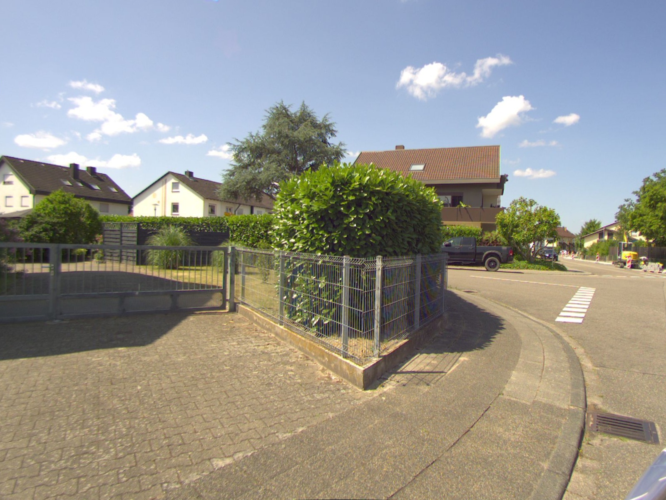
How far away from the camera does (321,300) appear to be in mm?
5495

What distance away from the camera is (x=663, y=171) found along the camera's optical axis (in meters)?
46.5

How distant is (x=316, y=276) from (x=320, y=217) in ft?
2.48

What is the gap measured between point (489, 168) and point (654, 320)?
2841 centimetres

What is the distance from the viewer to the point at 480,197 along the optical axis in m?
35.2

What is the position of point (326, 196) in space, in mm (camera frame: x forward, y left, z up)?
(5337, 85, 671)

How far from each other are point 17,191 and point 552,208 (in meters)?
61.8

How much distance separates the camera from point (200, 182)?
55.7 meters

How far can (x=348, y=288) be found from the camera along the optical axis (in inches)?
211

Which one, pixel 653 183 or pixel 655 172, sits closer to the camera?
pixel 653 183

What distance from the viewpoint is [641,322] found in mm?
8101

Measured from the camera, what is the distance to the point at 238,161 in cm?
3687

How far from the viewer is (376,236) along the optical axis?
5403mm

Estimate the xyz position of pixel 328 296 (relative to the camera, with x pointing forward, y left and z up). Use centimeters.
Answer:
(531, 6, -57)

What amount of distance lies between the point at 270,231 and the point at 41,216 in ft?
61.0

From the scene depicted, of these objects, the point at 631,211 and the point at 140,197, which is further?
the point at 140,197

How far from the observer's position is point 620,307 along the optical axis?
10.0 meters

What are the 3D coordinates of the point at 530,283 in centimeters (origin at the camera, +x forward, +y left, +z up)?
(1588, -771, -123)

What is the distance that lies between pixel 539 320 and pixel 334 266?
18.3 feet

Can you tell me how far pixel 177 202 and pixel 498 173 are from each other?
1484 inches

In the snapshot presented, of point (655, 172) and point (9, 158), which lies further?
point (9, 158)

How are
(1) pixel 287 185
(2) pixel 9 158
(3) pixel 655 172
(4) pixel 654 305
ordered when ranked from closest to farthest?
1. (1) pixel 287 185
2. (4) pixel 654 305
3. (3) pixel 655 172
4. (2) pixel 9 158

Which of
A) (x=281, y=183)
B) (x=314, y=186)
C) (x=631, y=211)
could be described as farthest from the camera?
(x=631, y=211)
